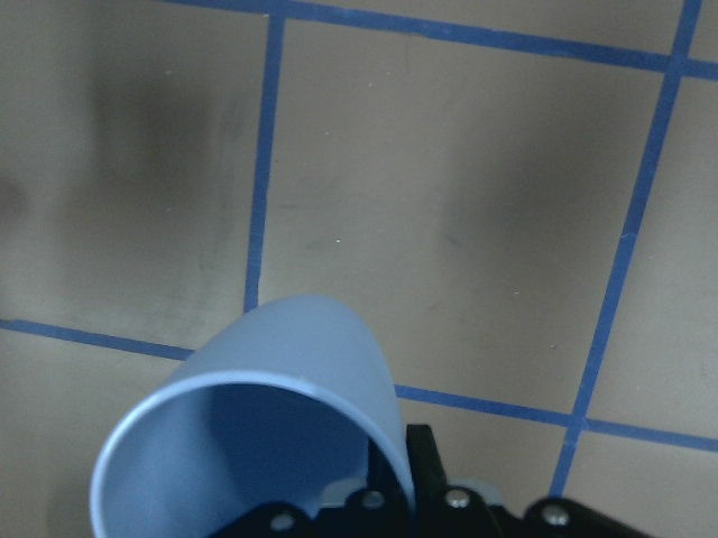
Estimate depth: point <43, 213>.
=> Roughly 357 mm.
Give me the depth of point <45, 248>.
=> That's 364 mm.
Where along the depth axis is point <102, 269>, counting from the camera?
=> I'd say 365 mm.
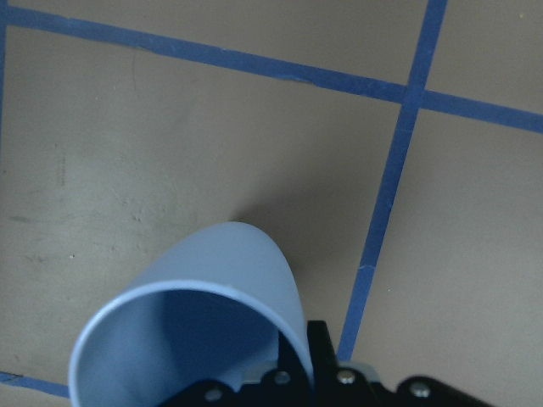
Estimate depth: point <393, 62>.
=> Roughly 212 mm.
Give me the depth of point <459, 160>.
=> That's 221 mm.
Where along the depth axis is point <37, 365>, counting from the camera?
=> I'd say 268 mm.
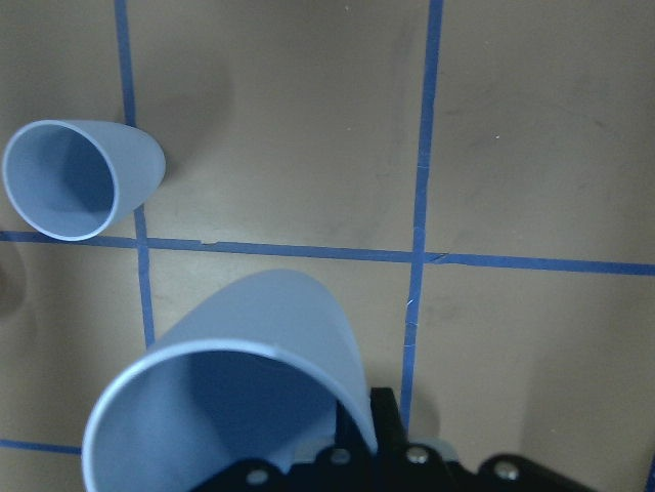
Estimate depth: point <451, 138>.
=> Roughly 373 mm.
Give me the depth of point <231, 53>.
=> That's 371 mm.
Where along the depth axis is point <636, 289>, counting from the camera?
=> I'd say 393 mm.
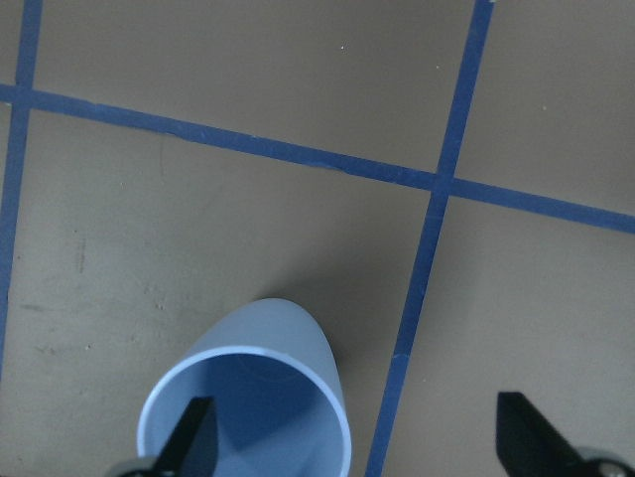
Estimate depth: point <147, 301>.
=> Roughly 266 mm.
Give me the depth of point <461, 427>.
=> That's 275 mm.
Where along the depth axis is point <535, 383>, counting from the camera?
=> I'd say 270 mm.
